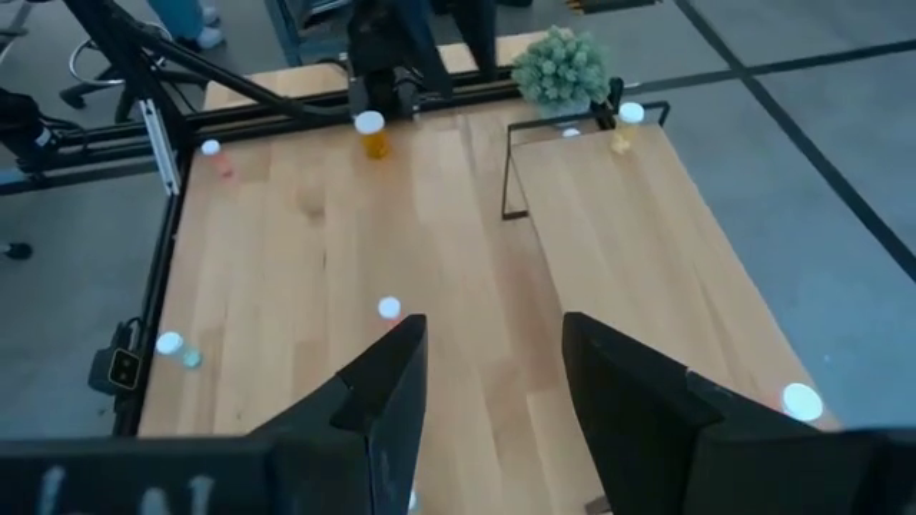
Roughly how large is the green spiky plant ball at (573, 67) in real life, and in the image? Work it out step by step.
Physical size ~ 12.9 cm
Opposite edges: (530, 102), (598, 48)
Size in pixels = sqrt((598 - 530)**2 + (102 - 48)**2) = 87 px
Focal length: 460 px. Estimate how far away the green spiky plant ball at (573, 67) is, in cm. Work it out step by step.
Depth = focal length * physical size / size in pixels = 460 * 12.9 / 87 = 68.2 cm
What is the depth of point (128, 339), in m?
0.600
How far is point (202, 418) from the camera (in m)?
0.566
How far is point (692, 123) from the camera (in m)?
1.897
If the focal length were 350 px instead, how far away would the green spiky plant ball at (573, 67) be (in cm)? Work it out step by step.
Depth = focal length * physical size / size in pixels = 350 * 12.9 / 87 = 51.9 cm
